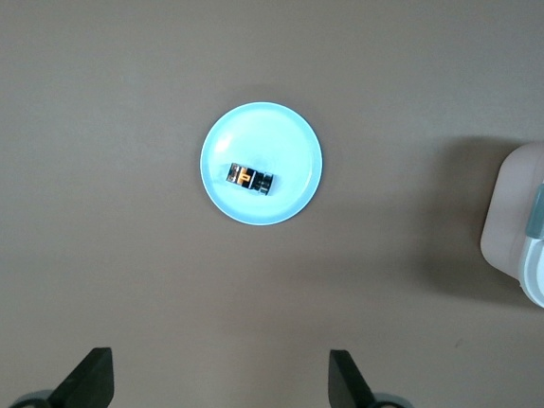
<question>From this photo, how wide is the blue plate near <261, 136>? Roughly is fine.</question>
<answer>19 cm</answer>
<question>how far away is the blue plate near <261, 136> from the camera in this shot
Roughly is fine.</question>
<answer>57 cm</answer>
